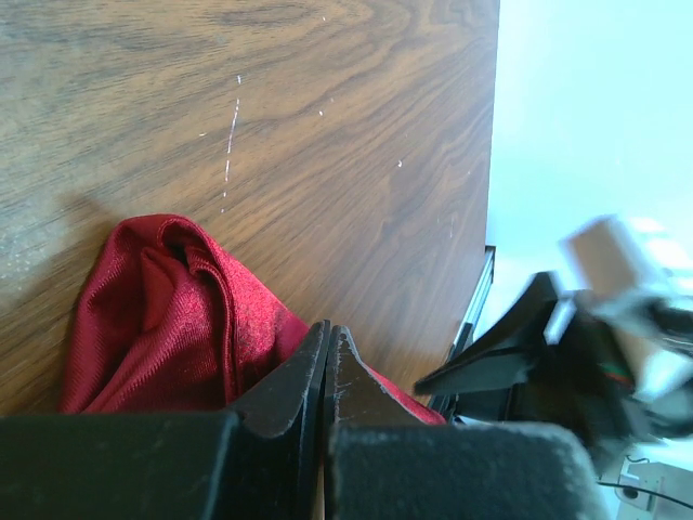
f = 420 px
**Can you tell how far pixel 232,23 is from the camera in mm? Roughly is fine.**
It's 130 millimetres away.

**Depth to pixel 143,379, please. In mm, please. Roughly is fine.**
The camera is 96 millimetres from pixel 143,379.

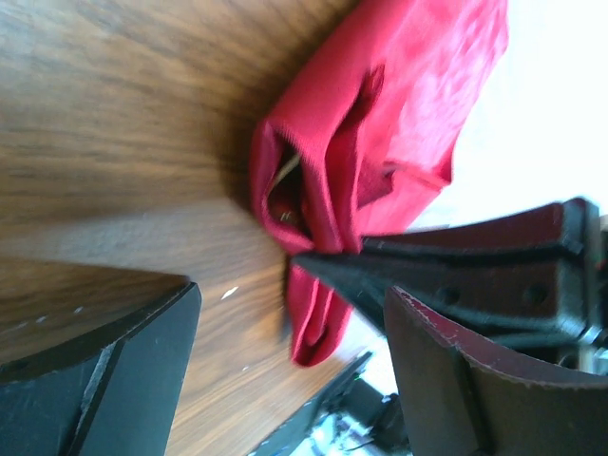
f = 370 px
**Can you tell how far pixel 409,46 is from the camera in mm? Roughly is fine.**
It's 180 millimetres away.

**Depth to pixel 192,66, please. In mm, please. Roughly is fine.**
The camera is 99 millimetres from pixel 192,66.

